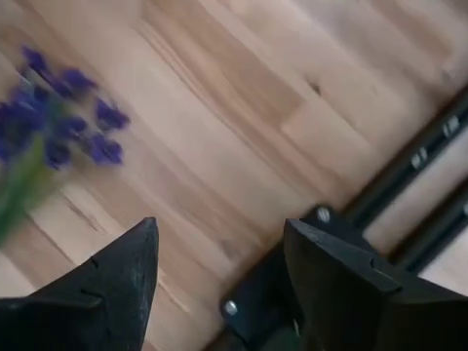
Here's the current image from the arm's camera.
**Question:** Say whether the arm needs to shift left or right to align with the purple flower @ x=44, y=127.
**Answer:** left

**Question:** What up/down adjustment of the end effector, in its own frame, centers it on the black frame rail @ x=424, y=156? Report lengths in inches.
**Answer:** down by 0.9 inches

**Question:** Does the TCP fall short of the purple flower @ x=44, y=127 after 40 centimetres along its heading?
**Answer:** nope

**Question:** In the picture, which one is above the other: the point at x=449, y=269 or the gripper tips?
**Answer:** the gripper tips

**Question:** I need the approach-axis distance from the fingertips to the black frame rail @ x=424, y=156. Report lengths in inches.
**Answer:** 6.2 inches

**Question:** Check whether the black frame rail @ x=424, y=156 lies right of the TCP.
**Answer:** yep

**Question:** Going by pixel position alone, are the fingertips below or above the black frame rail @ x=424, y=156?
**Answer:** below

